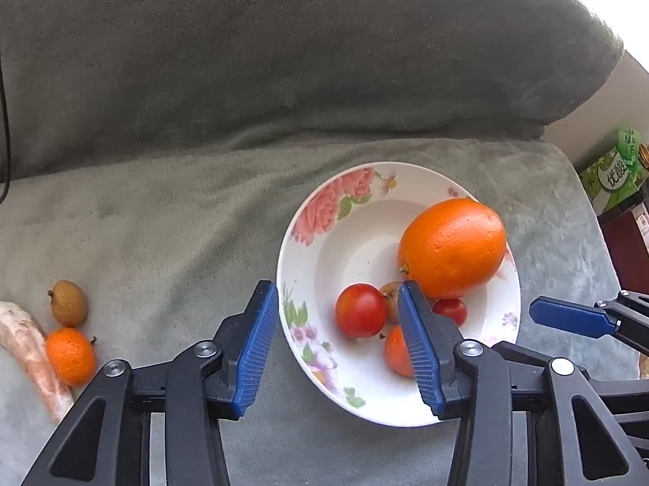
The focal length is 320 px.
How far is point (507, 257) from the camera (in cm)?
22.1
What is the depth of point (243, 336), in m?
0.082
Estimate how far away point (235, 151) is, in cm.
24.7
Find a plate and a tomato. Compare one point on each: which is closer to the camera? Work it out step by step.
Plate: pixel (343, 237), depth ≈ 21.1 cm
Tomato: pixel (360, 304), depth ≈ 17.6 cm
Compare the depths: 17.6 < 21.1
Closer: tomato
